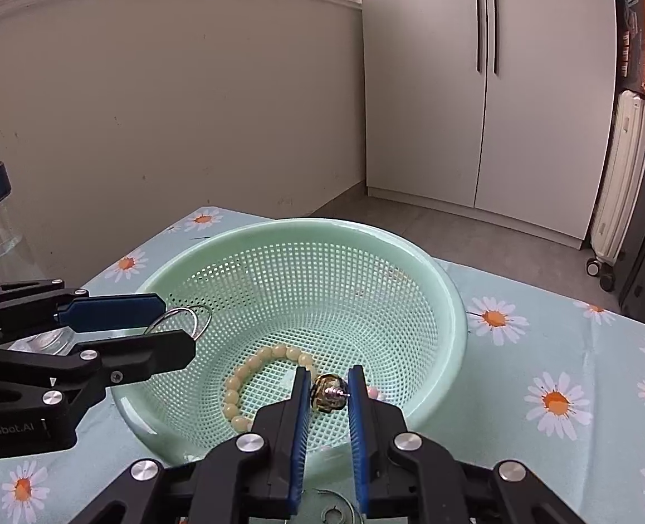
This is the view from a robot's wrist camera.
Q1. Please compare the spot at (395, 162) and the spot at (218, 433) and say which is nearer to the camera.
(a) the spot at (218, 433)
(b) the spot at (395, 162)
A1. a

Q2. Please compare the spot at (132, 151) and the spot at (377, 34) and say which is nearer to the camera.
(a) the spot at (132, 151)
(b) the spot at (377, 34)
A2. a

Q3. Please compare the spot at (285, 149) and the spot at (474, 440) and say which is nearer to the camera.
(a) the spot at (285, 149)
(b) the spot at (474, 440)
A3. b

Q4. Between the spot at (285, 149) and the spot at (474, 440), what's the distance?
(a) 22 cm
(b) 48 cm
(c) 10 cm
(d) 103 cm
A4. d

